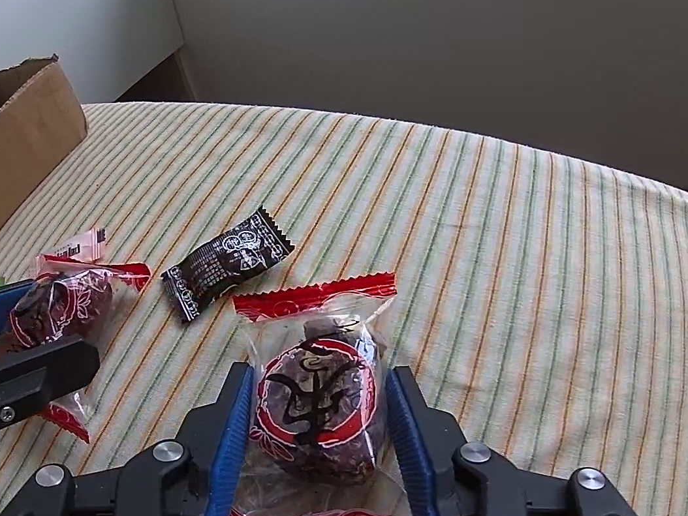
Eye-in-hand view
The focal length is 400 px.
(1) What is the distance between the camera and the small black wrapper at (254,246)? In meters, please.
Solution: I'd estimate 0.151 meters.
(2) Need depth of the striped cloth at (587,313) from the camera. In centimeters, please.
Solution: Close to 12.4 centimeters.
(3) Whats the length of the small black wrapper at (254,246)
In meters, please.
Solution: Probably 0.050 meters.
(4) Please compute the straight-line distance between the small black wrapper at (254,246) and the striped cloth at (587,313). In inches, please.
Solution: Straight line: 5.1 inches.
